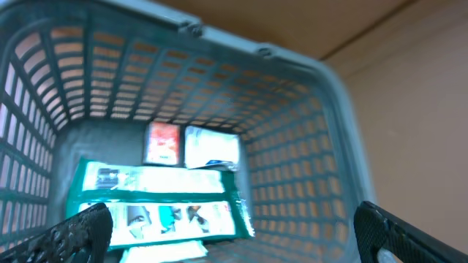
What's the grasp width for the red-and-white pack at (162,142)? A grasp on the red-and-white pack at (162,142) requires a jaw opening of about 6.2 cm.
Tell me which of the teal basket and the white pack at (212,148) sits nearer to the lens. For the teal basket versus the white pack at (212,148), closer to the camera is the teal basket.
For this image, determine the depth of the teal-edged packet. The picture puts the teal-edged packet at a depth of 37.9 cm.
